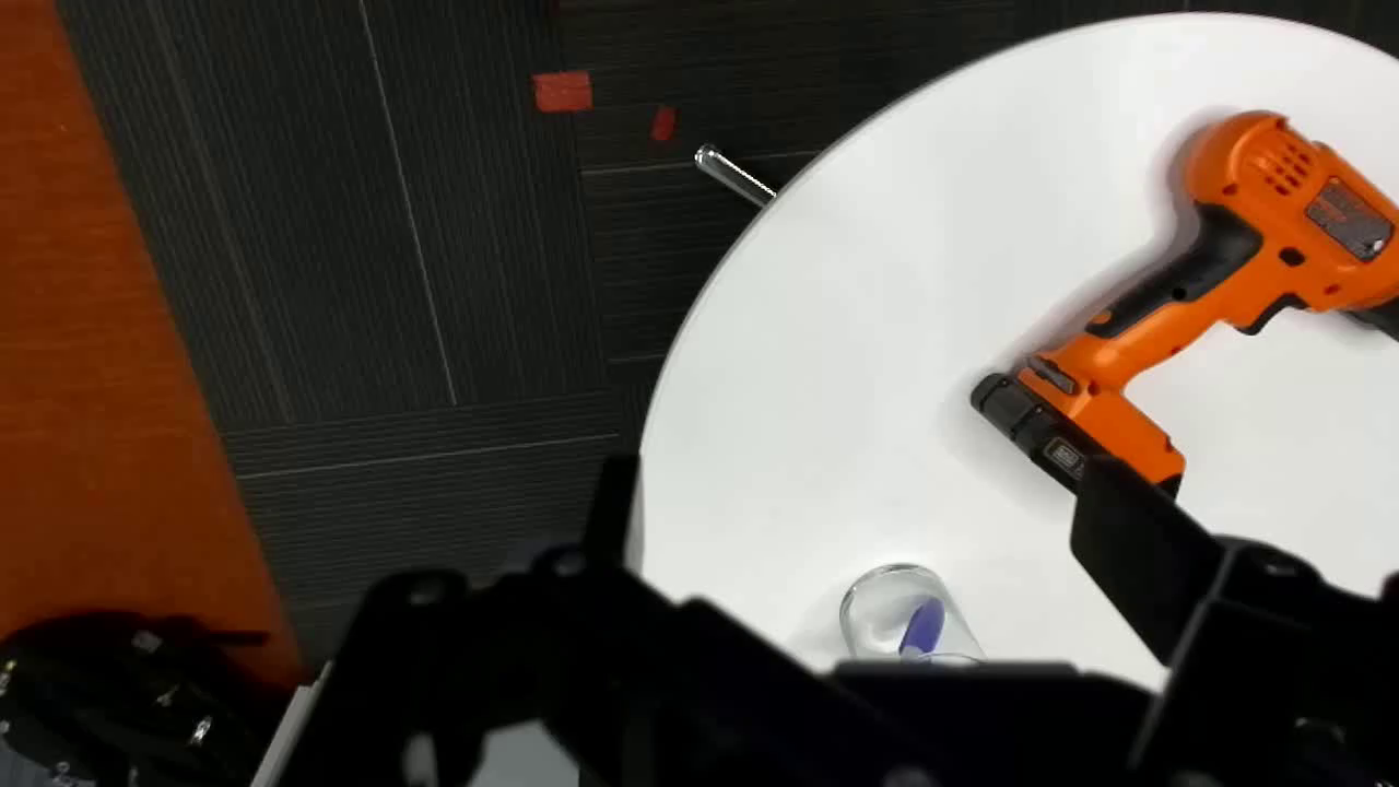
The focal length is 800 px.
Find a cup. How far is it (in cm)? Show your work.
Location: (871, 614)
Edge pixels: (839, 609), (963, 616)
Size in the image = √((963 − 839)² + (616 − 609)²) = 124 px
Physical size ≈ 8.0 cm
Depth = focal length × physical size ÷ size in the image = 800 × 8.0 ÷ 124 = 51.6 cm
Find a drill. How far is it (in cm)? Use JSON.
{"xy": [1136, 338], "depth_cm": 42.5}
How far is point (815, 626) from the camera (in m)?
0.562
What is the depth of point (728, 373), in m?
0.466
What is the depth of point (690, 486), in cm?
49.6
